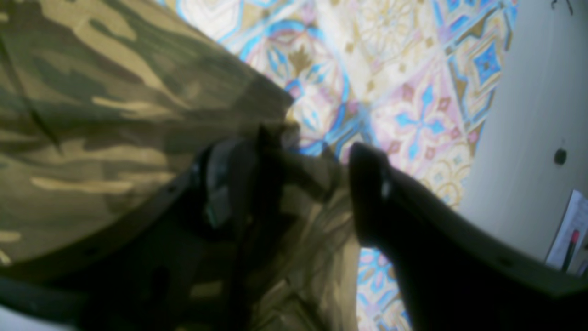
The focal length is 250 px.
what depth is the T-shirt at x=92, y=115 at
Answer in cm.
Answer:
12.0
distance from camera to the point at x=456, y=181? Answer in cm.
Answer:
25.7
How far away from the viewer does the point at x=317, y=159 sit? Answer in cm.
Answer:
17.9
How far is the point at x=513, y=22 from where the picture was taken? Answer in cm.
Answer:
23.4
Between the point at x=546, y=194 and the point at x=48, y=38, what's closest to the camera?
Answer:
point at x=48, y=38
Tell me the distance from the camera to the point at x=142, y=50. Answer in cm.
Answer:
12.2
